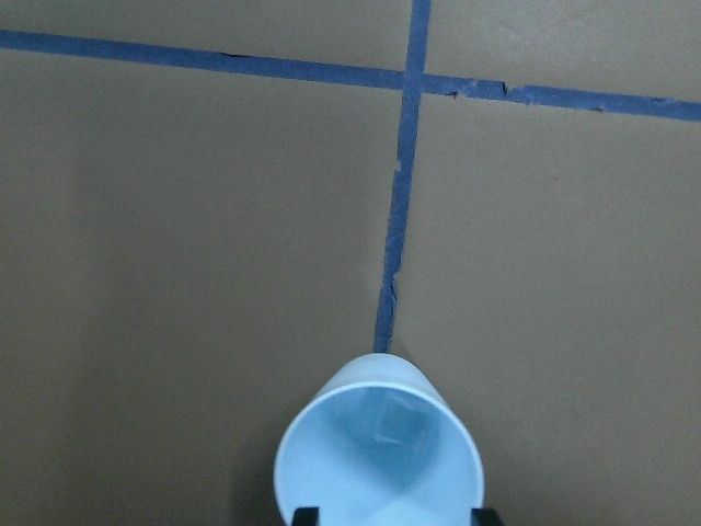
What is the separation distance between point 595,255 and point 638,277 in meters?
0.025

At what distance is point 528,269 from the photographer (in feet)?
0.880

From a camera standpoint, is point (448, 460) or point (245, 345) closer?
point (448, 460)

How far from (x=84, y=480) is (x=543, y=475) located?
9.81 inches

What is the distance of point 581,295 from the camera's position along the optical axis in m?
0.268

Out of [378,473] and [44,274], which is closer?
[378,473]

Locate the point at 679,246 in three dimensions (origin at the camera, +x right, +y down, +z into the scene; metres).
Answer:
(0.173, -0.008, 0.266)

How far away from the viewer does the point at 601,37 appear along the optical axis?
0.863 ft

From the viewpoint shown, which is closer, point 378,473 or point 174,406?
point 378,473

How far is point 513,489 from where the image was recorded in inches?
10.69

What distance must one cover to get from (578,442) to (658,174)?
0.148 m

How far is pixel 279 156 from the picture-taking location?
0.882 ft

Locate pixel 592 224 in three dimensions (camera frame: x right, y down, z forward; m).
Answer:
(0.126, -0.020, 0.267)

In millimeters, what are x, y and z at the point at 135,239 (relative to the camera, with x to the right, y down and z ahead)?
(-116, -12, 272)

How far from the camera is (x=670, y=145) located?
0.867 ft

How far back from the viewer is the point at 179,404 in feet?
0.900

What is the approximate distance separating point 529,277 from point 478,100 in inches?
3.83

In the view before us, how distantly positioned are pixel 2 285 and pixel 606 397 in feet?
1.083

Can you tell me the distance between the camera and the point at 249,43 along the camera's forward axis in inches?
10.50

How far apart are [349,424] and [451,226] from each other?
0.382 ft

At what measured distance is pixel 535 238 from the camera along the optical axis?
26.8 cm
